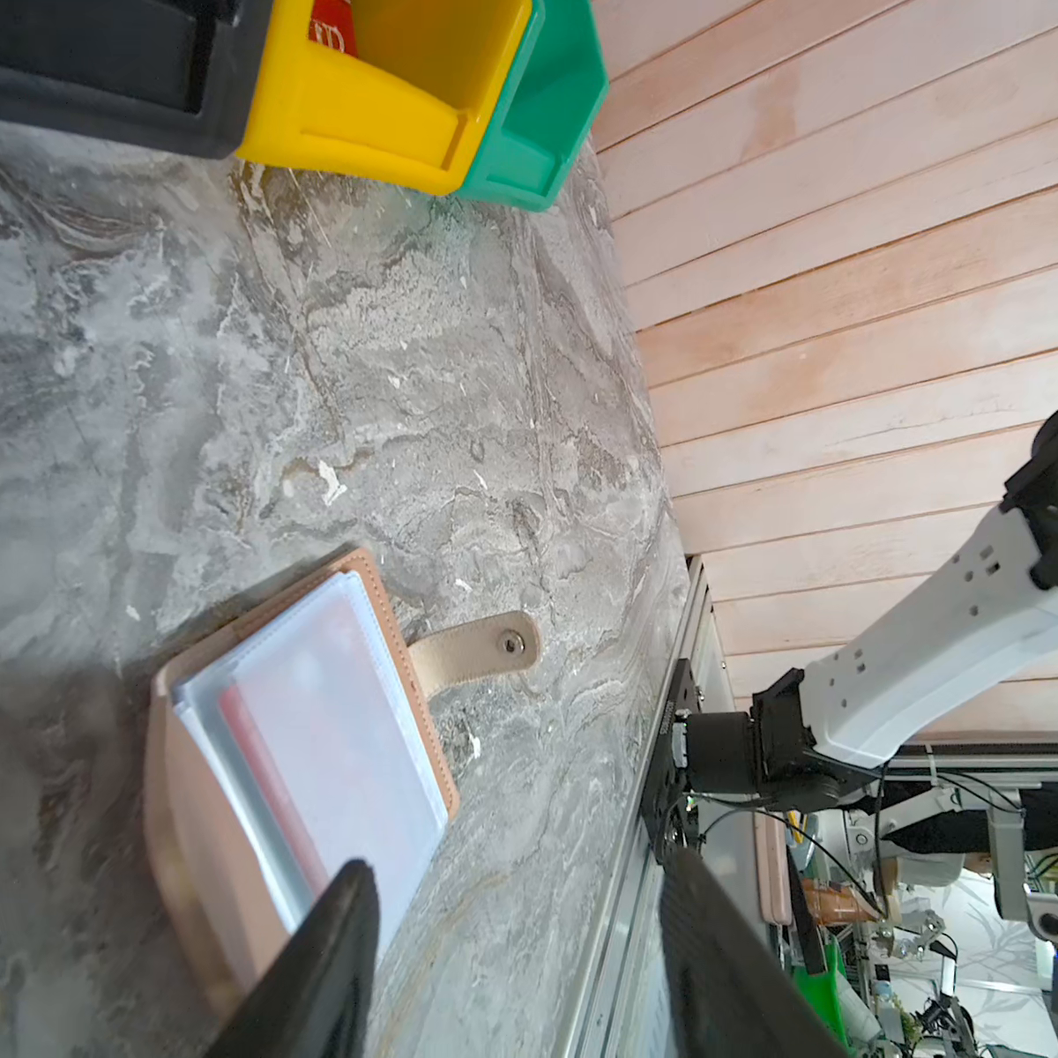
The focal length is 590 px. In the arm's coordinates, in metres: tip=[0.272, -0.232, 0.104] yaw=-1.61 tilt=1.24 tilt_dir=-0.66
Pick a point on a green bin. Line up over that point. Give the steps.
Green bin: pixel (556, 78)
Where the gripper would land: (193, 873)
Error right in the picture ≈ 0.091 m
Error up in the picture ≈ 0.353 m
Picture right, in the arm's axes = (cos(yaw), sin(yaw)) = (cos(-1.61), sin(-1.61)) = (-0.039, -0.999)
Picture up, in the arm's axes = (-sin(yaw), cos(yaw)) = (0.999, -0.039)
Move = error right * picture right + error up * picture up = 0.091 * (-0.039, -0.999) + 0.353 * (0.999, -0.039) = (0.349, -0.105) m
Target = tip + move = (0.272, -0.232) + (0.349, -0.105) = (0.621, -0.337) m
Distance to move = sqrt(0.349^2 + (-0.105)^2) = 0.364 m
Lined up before moving (within 0.02 m)? 0.364 >= 0.02, so no
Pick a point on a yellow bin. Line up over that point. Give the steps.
Yellow bin: pixel (386, 115)
Where the gripper would land: (193, 873)
Error right in the picture ≈ -0.006 m, ignoring height (the point only appears right of the landing spot because of the viewpoint)
Error up in the picture ≈ 0.204 m
Picture right, in the arm's axes = (cos(yaw), sin(yaw)) = (cos(-1.61), sin(-1.61)) = (-0.039, -0.999)
Picture up, in the arm's axes = (-sin(yaw), cos(yaw)) = (0.999, -0.039)
Move = error right * picture right + error up * picture up = -0.006 * (-0.039, -0.999) + 0.204 * (0.999, -0.039) = (0.204, -0.002) m
Target = tip + move = (0.272, -0.232) + (0.204, -0.002) = (0.476, -0.234) m
Distance to move = sqrt(0.204^2 + (-0.002)^2) = 0.204 m
Lined up before moving (within 0.02 m)? 0.204 >= 0.02, so no
